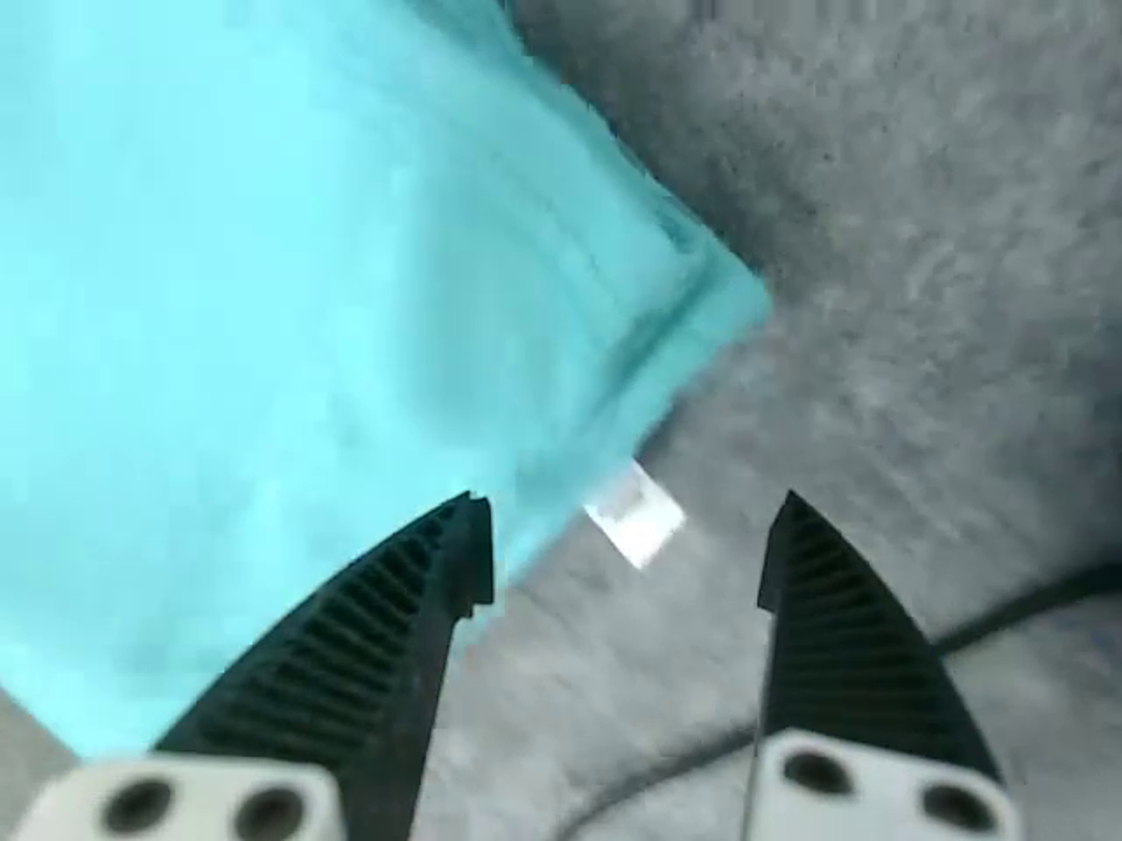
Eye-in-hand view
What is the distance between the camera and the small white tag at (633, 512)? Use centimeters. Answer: 14.9 cm
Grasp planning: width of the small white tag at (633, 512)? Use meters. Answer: 0.015 m
